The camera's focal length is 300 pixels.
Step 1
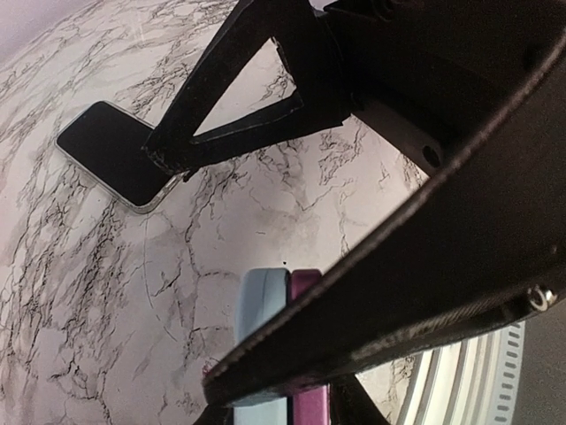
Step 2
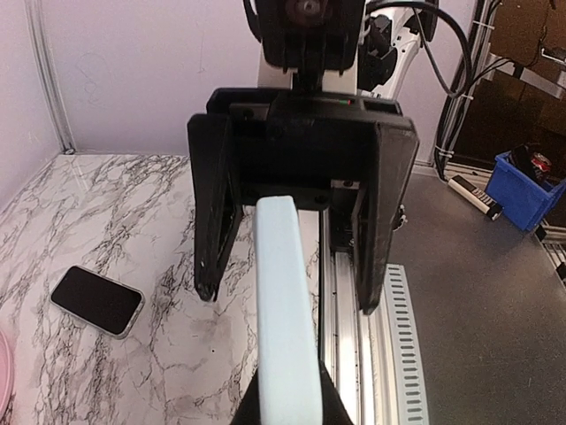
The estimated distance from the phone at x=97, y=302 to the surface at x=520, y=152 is 81.9 centimetres.
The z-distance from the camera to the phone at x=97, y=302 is 34.0 centimetres.
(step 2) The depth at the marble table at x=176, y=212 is 49.3 centimetres.
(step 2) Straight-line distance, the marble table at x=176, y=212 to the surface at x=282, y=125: 40.7 centimetres.
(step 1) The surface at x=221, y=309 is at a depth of 20.3 centimetres.
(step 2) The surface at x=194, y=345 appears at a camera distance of 32.5 centimetres.
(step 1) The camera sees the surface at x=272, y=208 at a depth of 24.6 centimetres.
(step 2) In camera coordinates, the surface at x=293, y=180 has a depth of 16.3 centimetres.
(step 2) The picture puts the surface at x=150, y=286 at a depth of 38.1 centimetres.
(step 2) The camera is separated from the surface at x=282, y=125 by 13.5 centimetres.
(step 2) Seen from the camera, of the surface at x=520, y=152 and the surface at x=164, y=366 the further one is the surface at x=520, y=152.
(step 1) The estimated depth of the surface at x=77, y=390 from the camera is 15.4 centimetres.
